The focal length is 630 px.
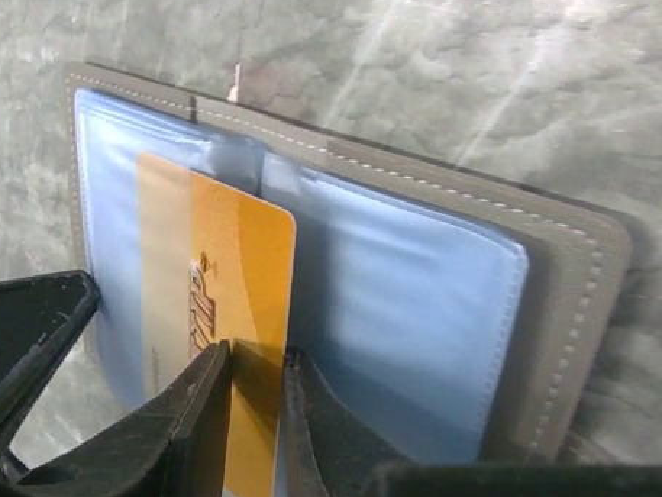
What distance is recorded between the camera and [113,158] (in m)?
0.164

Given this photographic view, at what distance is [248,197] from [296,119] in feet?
0.069

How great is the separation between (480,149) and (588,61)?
0.073 ft

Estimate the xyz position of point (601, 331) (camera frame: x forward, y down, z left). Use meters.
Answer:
(0.108, 0.014, -0.045)

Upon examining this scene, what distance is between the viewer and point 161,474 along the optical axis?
0.071 m

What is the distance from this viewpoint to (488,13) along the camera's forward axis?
4.31 inches

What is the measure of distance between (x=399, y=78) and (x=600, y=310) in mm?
55

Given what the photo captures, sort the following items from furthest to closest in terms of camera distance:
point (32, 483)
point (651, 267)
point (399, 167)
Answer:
point (399, 167) → point (651, 267) → point (32, 483)

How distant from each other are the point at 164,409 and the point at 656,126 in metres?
0.087

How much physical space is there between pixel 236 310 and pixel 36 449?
0.202 m

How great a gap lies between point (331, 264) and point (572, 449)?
59mm

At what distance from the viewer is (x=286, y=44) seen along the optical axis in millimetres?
137

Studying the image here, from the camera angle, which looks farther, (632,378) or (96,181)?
(96,181)

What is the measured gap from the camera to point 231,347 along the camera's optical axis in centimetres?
14.6

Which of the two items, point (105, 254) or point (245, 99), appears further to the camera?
point (105, 254)

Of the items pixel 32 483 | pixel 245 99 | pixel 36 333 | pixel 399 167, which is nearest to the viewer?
pixel 32 483

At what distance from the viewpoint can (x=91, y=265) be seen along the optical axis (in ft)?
0.623

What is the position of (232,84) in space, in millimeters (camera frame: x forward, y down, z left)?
(149, -39, 24)

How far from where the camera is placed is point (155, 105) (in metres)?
0.167

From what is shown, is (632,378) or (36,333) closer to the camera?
(632,378)

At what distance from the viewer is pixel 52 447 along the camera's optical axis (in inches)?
10.75

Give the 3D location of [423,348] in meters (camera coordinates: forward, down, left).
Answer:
(0.126, 0.020, -0.018)

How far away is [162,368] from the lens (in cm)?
17.4
